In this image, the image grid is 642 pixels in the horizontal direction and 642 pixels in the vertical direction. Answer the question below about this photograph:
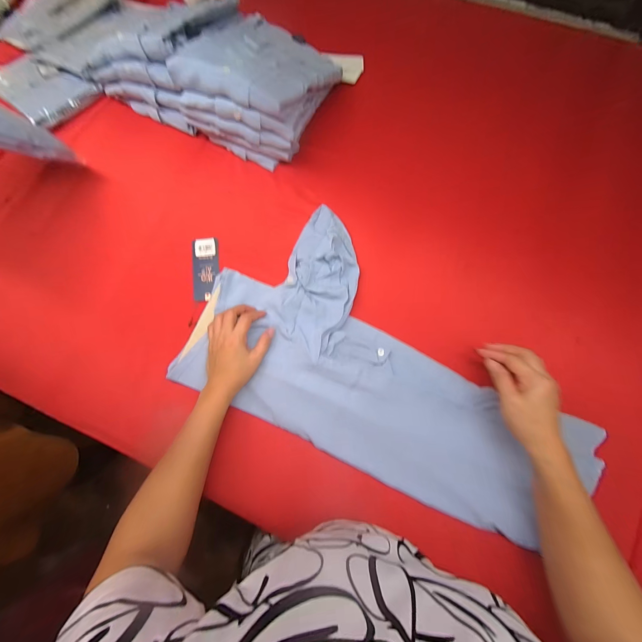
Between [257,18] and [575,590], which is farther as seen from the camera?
[257,18]

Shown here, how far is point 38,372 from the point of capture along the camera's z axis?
1.424ft

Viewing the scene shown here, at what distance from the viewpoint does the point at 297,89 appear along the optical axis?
0.45 metres

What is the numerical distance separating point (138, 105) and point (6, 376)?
0.57m

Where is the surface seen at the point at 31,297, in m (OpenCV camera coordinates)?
(-0.511, -0.041, 0.480)

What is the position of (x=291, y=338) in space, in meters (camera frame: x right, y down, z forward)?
(-0.047, 0.028, 0.440)

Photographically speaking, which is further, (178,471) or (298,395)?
(298,395)

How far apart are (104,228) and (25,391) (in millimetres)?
311

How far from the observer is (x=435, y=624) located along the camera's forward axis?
0.20 m

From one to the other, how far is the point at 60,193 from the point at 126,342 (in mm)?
373

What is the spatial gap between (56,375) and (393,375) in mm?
533

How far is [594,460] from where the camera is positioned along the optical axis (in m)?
0.39

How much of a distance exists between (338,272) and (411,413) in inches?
9.98

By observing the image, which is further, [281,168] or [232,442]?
[281,168]

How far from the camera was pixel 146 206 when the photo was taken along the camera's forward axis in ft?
1.78

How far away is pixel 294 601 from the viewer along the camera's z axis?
19.6cm

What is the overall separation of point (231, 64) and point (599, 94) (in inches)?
28.61

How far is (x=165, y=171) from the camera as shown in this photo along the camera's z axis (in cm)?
55.9

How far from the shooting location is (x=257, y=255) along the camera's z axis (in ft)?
1.64

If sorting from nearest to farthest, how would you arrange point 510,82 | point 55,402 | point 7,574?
point 55,402, point 510,82, point 7,574

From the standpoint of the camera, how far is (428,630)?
0.653ft

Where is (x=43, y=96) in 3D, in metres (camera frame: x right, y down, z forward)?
(-0.553, -0.447, 0.543)

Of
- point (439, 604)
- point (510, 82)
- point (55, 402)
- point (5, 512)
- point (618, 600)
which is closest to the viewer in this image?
point (439, 604)
